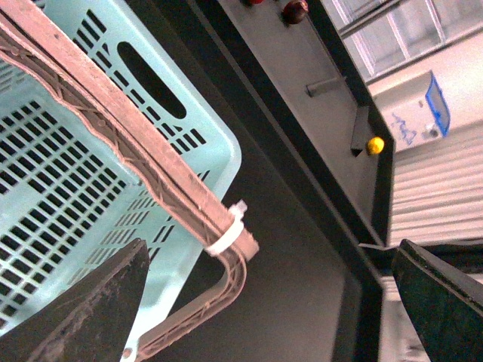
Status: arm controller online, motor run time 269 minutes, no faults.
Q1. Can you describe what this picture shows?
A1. A pale green basket with slotted sides and a brown band across it sits on a dark surface, with blurry white shapes off to the right and dark gripper fingers at the bottom corners.

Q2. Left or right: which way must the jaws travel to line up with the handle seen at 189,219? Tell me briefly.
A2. Left, as far as I can tell.

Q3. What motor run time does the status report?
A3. The motor run time is 269 minutes.

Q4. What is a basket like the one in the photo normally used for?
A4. Holding or carrying things

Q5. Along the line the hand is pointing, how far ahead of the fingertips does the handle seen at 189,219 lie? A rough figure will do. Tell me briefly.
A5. 0.06 metres more.

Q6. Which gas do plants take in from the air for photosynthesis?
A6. Carbon dioxide

